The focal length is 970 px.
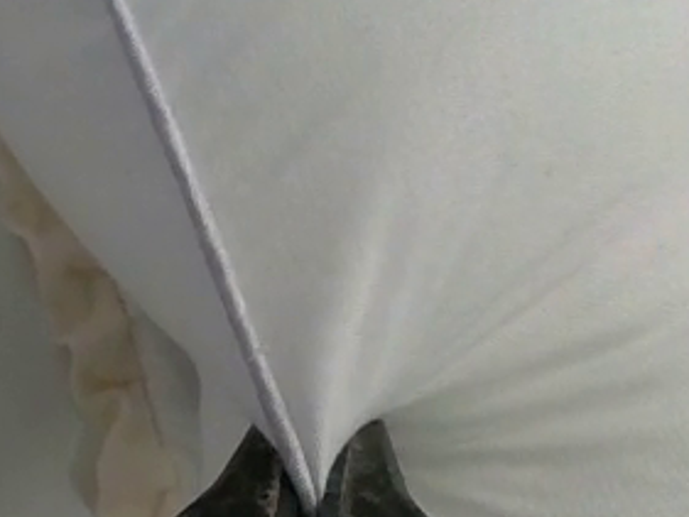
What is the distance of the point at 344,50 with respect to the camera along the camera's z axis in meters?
0.13

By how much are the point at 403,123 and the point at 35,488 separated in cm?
28.3

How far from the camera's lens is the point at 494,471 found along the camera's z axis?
144 millimetres

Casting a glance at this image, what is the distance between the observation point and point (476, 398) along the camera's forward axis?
14.1 centimetres

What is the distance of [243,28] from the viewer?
124 millimetres

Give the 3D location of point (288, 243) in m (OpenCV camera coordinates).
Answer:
(-0.007, -0.002, 0.122)

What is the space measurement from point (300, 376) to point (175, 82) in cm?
3.9

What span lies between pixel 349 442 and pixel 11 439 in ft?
0.90

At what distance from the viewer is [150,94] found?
119 mm

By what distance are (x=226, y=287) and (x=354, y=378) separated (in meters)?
0.02

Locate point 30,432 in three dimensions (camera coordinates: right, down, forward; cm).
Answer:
(-12.0, 6.7, 36.6)

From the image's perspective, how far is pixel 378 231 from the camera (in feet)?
0.42

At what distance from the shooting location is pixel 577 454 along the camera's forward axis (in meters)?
0.15

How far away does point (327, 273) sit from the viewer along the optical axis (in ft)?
0.40

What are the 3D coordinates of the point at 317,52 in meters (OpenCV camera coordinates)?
(-0.003, -0.027, 0.128)

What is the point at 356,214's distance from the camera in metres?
0.13
